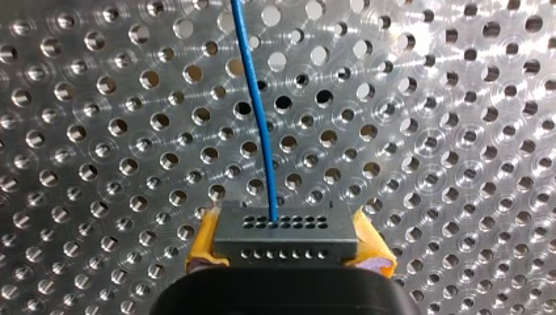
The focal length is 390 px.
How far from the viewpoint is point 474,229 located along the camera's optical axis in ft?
0.70

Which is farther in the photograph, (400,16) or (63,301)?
(63,301)

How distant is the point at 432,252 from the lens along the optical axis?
21.8 centimetres

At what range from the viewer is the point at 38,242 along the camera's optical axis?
0.677ft

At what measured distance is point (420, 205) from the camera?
0.21 metres

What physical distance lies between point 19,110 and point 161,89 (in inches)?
2.66

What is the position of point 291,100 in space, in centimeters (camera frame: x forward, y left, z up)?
(19.0, -0.6, 3.3)

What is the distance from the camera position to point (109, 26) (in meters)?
0.18

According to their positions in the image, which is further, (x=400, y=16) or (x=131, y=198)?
(x=131, y=198)

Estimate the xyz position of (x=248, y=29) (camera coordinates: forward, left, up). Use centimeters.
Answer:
(17.9, 1.4, 6.3)

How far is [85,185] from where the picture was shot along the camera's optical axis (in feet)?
0.65

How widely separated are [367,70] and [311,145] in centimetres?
4.4

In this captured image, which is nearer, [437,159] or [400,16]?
[400,16]

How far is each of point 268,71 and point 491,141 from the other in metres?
0.12

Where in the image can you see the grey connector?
(286, 235)

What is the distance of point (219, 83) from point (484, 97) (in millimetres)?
129

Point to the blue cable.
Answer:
[260,118]

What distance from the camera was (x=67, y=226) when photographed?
0.670 ft

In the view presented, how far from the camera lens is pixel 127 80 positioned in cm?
18.4
